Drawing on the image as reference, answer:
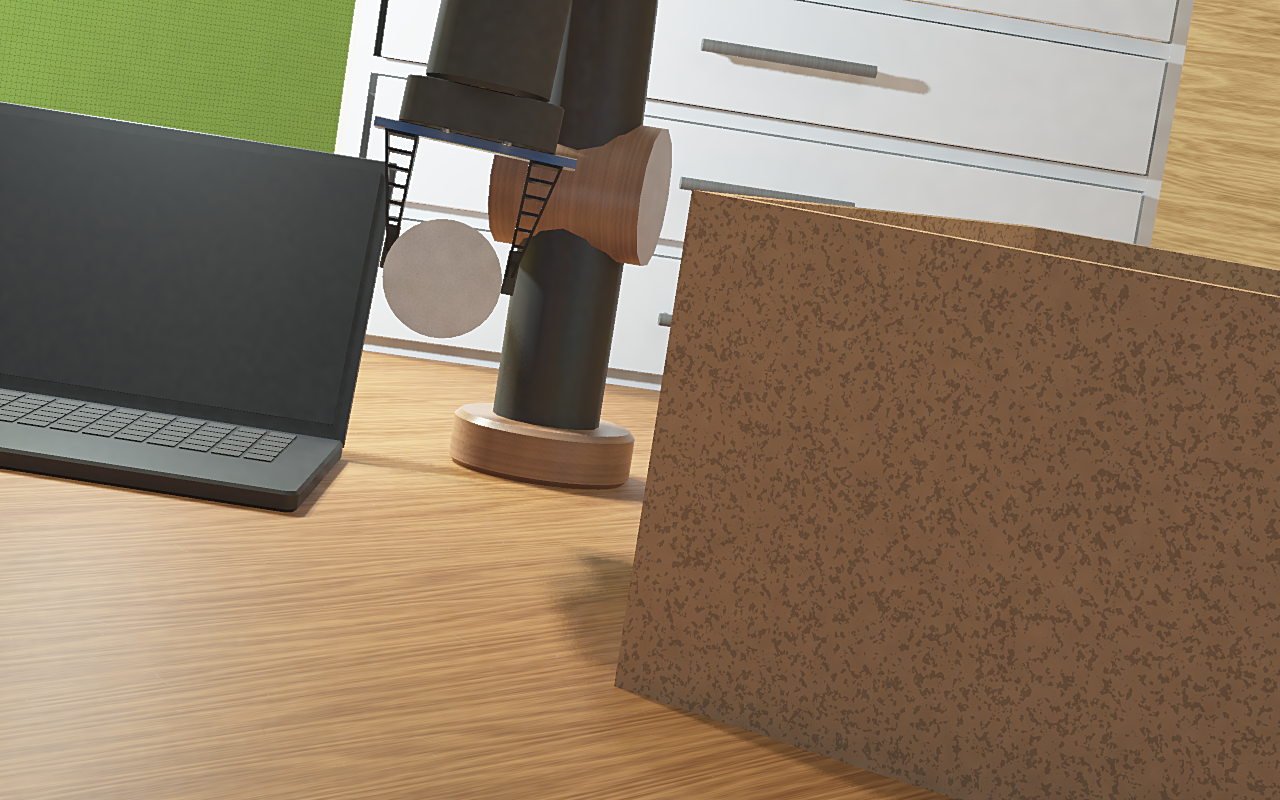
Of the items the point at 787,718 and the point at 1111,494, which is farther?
the point at 787,718

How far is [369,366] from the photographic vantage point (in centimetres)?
213.4

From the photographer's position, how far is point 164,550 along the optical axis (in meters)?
1.279

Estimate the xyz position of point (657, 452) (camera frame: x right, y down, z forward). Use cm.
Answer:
(0.8, 2.3, 112.6)

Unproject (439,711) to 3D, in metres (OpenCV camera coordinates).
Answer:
(-0.081, 0.126, 1.049)

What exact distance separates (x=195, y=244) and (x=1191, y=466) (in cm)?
86.5

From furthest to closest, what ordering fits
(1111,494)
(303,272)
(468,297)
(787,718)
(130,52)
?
1. (130,52)
2. (303,272)
3. (468,297)
4. (787,718)
5. (1111,494)

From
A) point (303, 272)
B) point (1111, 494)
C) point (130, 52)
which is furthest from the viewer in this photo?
point (130, 52)

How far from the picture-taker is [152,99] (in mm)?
4158

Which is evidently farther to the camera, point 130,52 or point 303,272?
point 130,52

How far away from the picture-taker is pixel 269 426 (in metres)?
1.637

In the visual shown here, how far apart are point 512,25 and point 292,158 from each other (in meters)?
0.359

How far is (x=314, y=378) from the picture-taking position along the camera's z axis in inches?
64.92

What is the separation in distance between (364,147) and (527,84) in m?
0.955

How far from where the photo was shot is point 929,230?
4.108ft

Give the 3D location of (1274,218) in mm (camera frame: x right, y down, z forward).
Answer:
(924, -264, 3780)

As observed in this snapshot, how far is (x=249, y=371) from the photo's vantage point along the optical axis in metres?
1.648

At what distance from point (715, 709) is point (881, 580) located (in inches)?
3.99

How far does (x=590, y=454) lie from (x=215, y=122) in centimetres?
274.2

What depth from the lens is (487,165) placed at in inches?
87.49

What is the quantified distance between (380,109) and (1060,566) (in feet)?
4.237

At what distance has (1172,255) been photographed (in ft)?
4.238
